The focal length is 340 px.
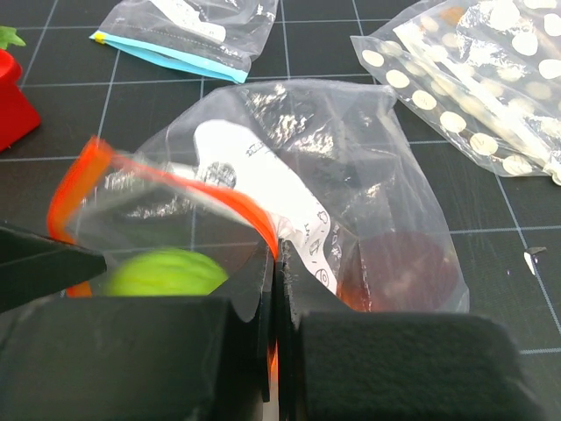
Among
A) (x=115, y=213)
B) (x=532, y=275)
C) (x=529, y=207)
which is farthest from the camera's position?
(x=529, y=207)

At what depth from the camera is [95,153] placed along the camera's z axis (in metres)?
0.163

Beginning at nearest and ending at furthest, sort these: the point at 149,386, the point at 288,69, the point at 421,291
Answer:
1. the point at 149,386
2. the point at 421,291
3. the point at 288,69

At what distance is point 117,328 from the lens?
3.3 cm

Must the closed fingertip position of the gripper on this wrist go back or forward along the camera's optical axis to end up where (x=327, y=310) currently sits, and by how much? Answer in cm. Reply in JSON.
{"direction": "back", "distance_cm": 7.1}

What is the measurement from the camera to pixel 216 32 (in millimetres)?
424

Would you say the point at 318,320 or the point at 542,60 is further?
the point at 542,60

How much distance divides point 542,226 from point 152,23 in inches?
19.34

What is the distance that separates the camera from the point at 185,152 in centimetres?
18.6

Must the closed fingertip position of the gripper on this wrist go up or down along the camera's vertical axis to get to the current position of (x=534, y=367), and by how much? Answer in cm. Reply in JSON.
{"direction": "down", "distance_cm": 10.8}

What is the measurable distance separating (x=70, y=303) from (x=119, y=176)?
15.5 centimetres

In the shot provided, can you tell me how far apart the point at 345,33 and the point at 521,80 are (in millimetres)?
219

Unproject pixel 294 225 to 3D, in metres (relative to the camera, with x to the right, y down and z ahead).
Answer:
(0.006, 0.007, 0.160)

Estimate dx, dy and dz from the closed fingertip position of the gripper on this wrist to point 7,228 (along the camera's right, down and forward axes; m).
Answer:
(-0.133, -0.009, 0.019)

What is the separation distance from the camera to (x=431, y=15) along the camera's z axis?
0.427 m

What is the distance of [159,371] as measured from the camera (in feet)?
0.099

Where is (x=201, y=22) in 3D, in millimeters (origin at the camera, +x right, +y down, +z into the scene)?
(-103, -239, 433)

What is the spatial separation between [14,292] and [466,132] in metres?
0.419

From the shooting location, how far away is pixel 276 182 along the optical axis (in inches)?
6.86

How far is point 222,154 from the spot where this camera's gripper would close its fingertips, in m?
0.063

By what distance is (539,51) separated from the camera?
15.23 inches

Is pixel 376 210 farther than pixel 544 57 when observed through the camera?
No

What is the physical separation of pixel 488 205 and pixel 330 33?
0.294m

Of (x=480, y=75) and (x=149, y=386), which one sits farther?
(x=480, y=75)

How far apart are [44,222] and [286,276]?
0.314m

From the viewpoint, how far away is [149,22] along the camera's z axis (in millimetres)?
423

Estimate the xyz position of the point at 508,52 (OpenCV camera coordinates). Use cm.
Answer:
(26.2, -18.2, 39.3)
